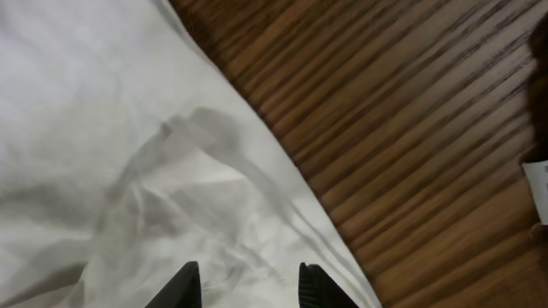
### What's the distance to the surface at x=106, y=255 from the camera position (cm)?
13.5 centimeters

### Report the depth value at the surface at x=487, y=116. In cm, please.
12.5 centimeters

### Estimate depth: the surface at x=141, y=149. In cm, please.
12.0 centimeters

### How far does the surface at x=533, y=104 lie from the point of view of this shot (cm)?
12.5 centimeters

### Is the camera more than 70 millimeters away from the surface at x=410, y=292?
yes

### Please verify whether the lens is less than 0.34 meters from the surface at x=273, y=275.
yes

